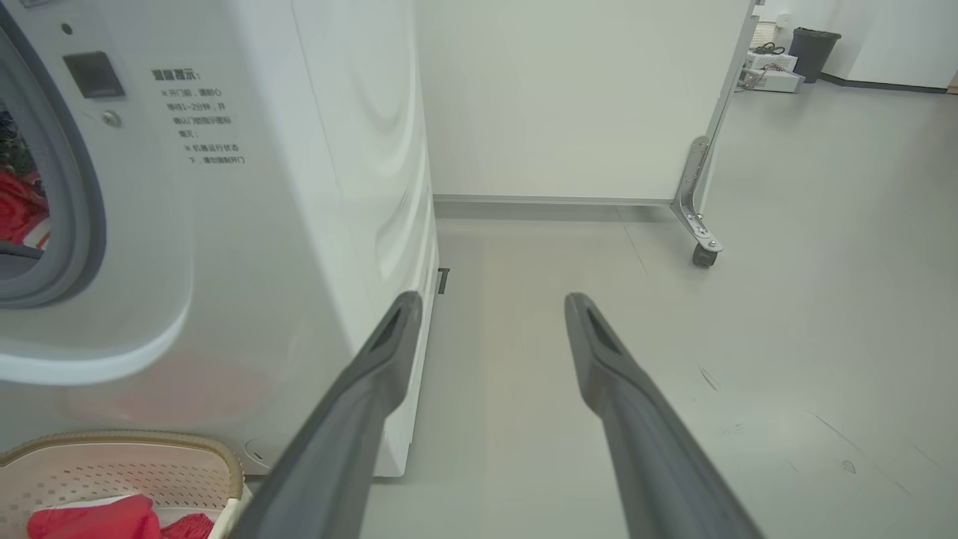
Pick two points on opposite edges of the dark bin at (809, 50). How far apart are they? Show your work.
Physical span ≈ 22.7 cm
Opposite edges: (792, 41), (826, 60)
Span in the image = √((826 - 792)² + (60 - 41)²) = 39 px
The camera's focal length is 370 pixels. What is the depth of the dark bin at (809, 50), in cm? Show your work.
Distance = focal length × physical span / span in the image = 370 × 22.7 / 39 = 215.4 cm
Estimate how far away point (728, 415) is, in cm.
49.6
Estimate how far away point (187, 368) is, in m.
0.276
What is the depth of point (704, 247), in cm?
73.0
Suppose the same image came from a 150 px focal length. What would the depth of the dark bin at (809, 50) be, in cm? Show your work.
Distance = focal length × physical span / span in the image = 150 × 22.7 / 39 = 87.3 cm
